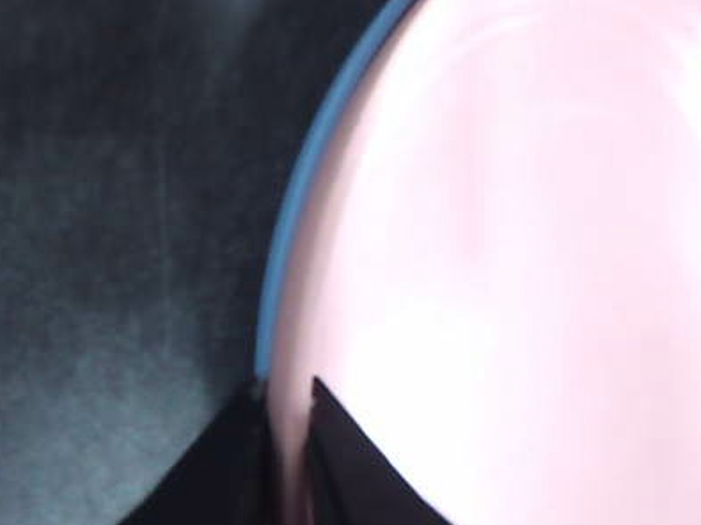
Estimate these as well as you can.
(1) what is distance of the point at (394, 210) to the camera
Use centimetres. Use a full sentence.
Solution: In this image, the depth of the point at (394, 210) is roughly 16.7 centimetres.
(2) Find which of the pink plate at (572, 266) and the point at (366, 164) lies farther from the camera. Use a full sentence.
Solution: As for the pink plate at (572, 266) and the point at (366, 164), the farther away is the pink plate at (572, 266).
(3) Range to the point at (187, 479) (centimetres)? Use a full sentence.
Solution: In camera coordinates, the point at (187, 479) has a depth of 9.2 centimetres.
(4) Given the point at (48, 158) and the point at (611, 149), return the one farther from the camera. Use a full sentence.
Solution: In terms of distance to the camera, between the point at (48, 158) and the point at (611, 149) the larger belongs to the point at (611, 149).
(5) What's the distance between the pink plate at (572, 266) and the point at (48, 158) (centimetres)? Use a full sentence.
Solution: From the pink plate at (572, 266) to the point at (48, 158) it is 12.6 centimetres.
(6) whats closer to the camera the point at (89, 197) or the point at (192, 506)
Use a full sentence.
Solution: Between the point at (192, 506) and the point at (89, 197), the nearer to the camera turns out to be the point at (192, 506).
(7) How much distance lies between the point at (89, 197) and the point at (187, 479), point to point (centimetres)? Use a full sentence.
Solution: The distance from the point at (89, 197) to the point at (187, 479) is 6.3 centimetres.
